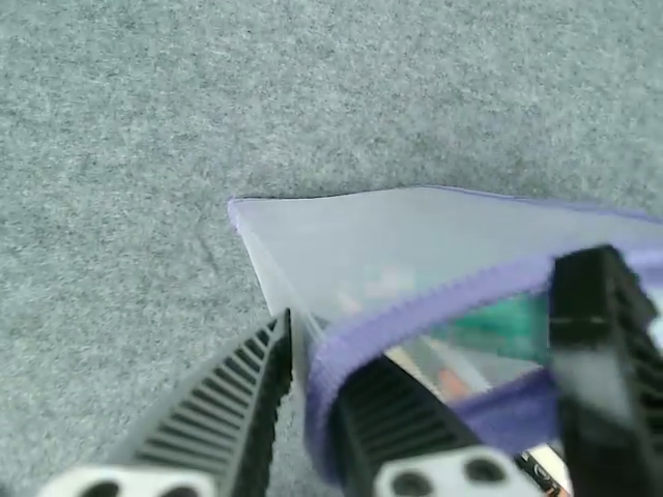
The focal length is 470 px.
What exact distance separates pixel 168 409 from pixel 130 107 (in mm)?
252

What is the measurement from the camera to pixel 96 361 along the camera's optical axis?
267 mm

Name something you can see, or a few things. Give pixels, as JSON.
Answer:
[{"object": "see-through pouch", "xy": [414, 239]}]

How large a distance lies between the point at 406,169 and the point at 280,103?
0.309 ft

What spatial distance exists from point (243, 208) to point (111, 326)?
0.335ft

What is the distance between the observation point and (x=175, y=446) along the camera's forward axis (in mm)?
81

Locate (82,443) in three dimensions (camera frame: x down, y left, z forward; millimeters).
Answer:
(108, 137, 260)

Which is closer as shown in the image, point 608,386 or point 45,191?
point 608,386

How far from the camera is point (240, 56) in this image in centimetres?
30.8

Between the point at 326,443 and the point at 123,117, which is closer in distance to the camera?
the point at 326,443

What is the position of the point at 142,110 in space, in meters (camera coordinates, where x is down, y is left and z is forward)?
(-0.087, 0.117, 0.293)

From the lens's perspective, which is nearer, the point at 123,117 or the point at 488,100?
the point at 123,117

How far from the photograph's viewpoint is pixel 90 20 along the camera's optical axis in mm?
298

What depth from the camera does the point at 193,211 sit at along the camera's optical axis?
11.34 inches

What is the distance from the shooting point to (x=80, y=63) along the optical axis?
293 millimetres

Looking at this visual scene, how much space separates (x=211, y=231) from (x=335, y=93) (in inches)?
4.86

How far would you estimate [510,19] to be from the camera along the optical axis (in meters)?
0.343

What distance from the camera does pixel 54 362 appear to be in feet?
0.866
